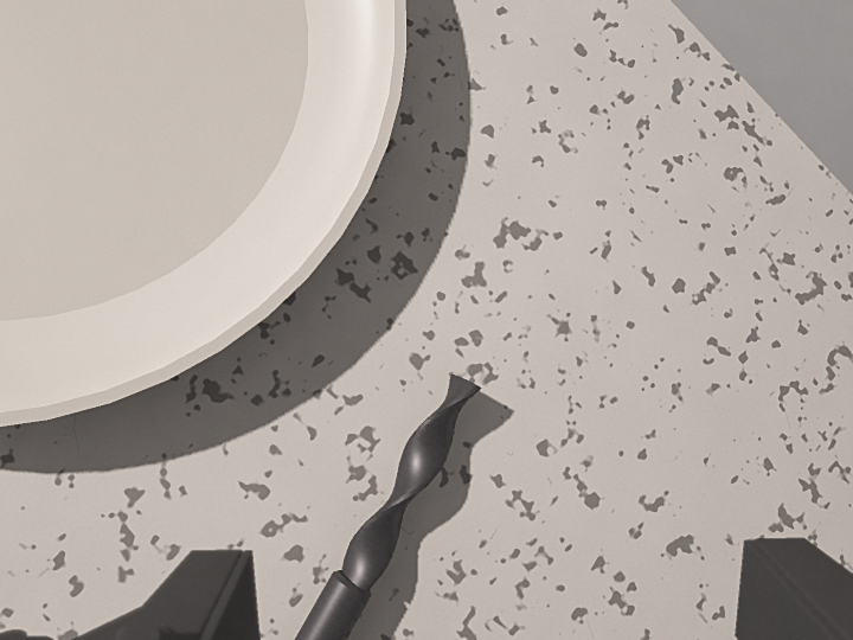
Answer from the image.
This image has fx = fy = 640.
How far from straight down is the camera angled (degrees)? About 12 deg.
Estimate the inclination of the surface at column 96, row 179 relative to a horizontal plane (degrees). About 0 deg.
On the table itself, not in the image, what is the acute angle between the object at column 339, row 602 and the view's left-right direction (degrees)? About 60 deg.
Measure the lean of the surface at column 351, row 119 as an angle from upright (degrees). About 64 deg.
